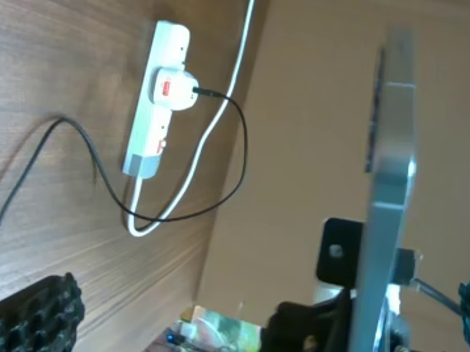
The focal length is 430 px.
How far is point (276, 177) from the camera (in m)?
0.931
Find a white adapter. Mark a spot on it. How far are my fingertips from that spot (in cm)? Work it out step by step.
Where the fingertips would meet: at (273, 298), depth ~ 9.5 cm
White adapter: at (170, 42), depth ~ 53.4 cm
Ahead = object depth - fingertip depth = 53.4 - 9.5 = 43.9 cm
Right of the fingertips ~ -13.5 cm
Down from the fingertips ~ -16.6 cm
Straight-line distance = sqrt(ahead**2 + right**2 + down**2) = sqrt(43.9**2 + (-13.5)**2 + (-16.6)**2) = 48.8 cm
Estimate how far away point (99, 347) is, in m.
0.620
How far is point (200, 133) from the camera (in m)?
0.749
